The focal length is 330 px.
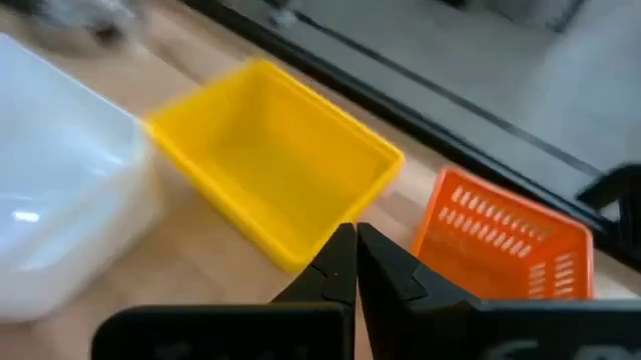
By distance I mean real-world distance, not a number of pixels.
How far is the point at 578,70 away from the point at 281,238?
2783mm

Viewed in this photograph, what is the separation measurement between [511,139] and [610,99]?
93.4cm

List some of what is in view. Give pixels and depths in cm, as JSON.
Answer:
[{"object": "red basket", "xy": [501, 251], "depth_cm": 27.3}, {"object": "yellow basket", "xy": [275, 190], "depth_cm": 29.1}]

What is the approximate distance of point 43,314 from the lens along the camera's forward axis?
0.212 m

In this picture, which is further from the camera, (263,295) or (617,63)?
(617,63)

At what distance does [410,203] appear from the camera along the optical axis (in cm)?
30.2

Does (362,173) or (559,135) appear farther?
(559,135)

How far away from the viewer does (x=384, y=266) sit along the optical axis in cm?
7.3

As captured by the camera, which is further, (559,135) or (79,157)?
(559,135)

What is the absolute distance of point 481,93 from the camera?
77.49 inches

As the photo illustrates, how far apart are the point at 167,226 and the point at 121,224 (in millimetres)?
42

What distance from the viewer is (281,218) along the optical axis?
0.904ft

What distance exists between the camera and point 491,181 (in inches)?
12.75

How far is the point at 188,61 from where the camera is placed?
38.4 cm

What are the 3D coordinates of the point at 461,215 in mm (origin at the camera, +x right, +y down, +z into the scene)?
(113, 29, 273)

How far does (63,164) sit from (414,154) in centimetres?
32.7

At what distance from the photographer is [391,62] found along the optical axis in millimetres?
2046

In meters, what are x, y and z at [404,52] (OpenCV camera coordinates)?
(0.506, -0.848, 2.135)
